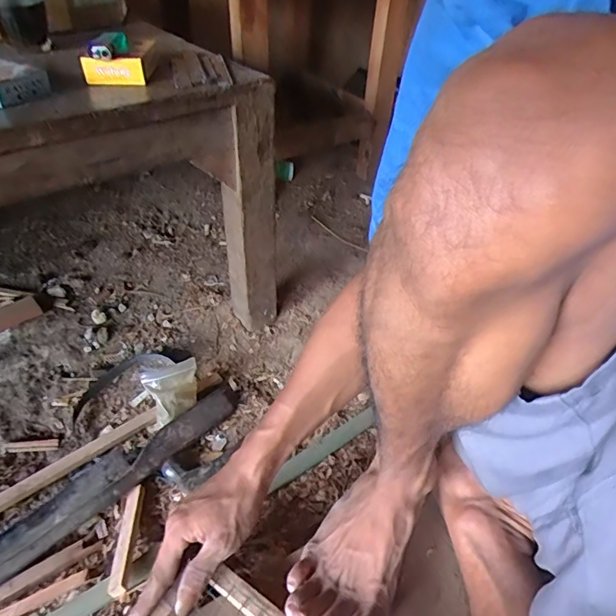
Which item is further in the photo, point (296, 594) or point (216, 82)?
point (216, 82)

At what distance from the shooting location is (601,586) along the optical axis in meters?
0.326

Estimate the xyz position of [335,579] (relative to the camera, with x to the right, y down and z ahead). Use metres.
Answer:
(0.024, 0.237, 0.409)

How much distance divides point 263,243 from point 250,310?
4.39 inches

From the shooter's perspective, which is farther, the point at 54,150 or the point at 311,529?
the point at 311,529

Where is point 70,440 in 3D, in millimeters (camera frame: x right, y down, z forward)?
(-305, 171, 601)

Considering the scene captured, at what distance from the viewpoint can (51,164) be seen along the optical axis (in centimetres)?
42.3

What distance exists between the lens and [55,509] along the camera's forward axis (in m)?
0.495

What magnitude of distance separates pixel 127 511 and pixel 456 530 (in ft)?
1.137

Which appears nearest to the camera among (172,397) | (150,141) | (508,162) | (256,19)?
(508,162)

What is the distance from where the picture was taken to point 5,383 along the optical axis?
65.1 cm

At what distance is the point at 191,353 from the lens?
0.710 meters

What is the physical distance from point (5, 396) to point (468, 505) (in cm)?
60.0

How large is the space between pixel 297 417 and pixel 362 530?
0.115 metres

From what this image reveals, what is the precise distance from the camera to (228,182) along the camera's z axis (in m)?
0.548

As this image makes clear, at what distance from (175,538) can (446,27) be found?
41.5cm

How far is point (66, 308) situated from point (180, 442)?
344 millimetres

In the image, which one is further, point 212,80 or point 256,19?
point 256,19

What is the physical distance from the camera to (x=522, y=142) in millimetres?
155

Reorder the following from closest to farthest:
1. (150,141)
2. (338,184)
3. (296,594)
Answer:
(296,594)
(150,141)
(338,184)

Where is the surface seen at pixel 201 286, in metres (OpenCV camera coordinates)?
(-0.183, -0.036, 0.805)

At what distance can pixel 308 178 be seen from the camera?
106.4cm

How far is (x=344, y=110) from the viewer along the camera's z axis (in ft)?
3.415
